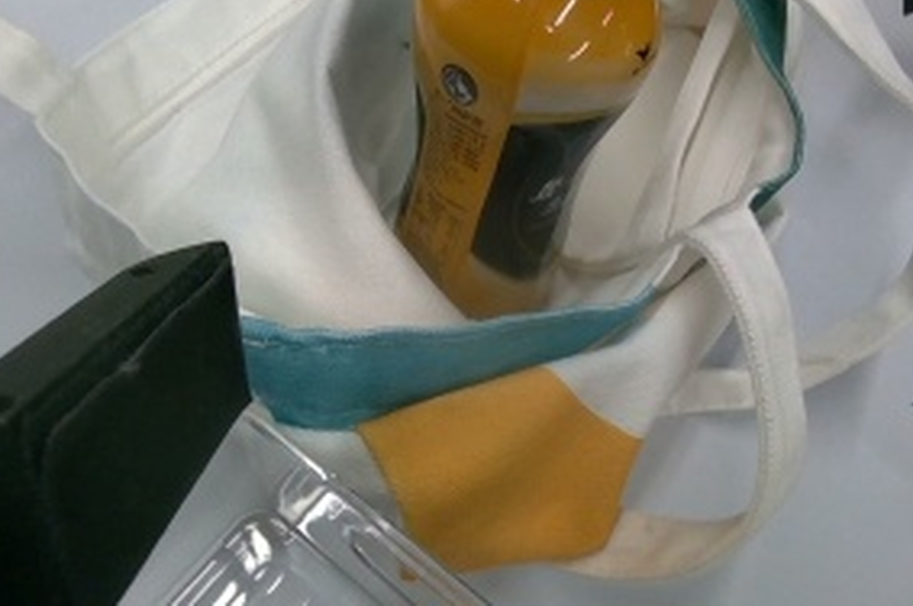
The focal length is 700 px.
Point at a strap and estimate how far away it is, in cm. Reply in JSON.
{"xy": [662, 546], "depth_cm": 17.5}
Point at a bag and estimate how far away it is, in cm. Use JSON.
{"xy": [191, 124], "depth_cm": 24.5}
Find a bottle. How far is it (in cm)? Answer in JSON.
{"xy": [533, 1], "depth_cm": 14.5}
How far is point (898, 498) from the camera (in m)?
0.245
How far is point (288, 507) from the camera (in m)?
0.200
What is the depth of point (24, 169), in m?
0.248
